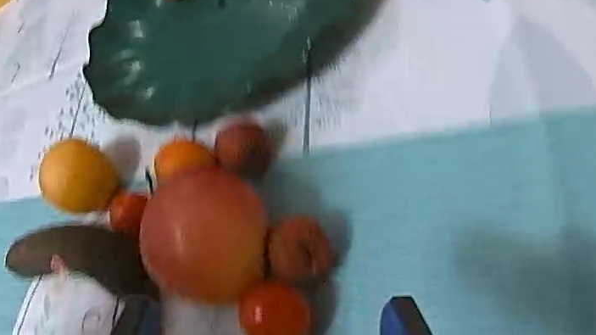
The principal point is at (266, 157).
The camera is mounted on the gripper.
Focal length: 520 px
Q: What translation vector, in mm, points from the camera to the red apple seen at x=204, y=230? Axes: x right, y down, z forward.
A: -28, 25, 224
